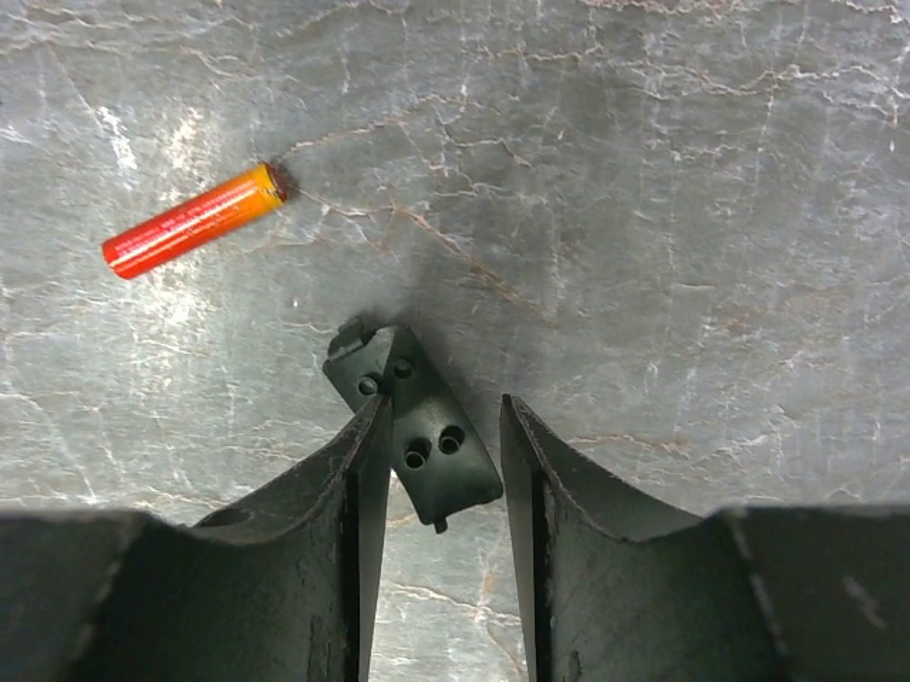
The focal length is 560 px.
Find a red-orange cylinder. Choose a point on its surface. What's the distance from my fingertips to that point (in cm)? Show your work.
Where the fingertips would meet: pixel (444, 410), depth ≈ 14.9 cm
Red-orange cylinder: pixel (194, 220), depth ≈ 12.5 cm
Ahead = object depth − fingertip depth = 12.5 − 14.9 = -2.4 cm
Right of the fingertips ≈ -5.6 cm
Down from the fingertips ≈ -4.5 cm
Straight-line distance = √(ahead² + right² + down²) = √((-2.4)² + (-5.6)² + (-4.5)²) = 7.6 cm
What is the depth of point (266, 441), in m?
0.154
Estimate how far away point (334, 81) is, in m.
0.127
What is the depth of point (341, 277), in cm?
14.2
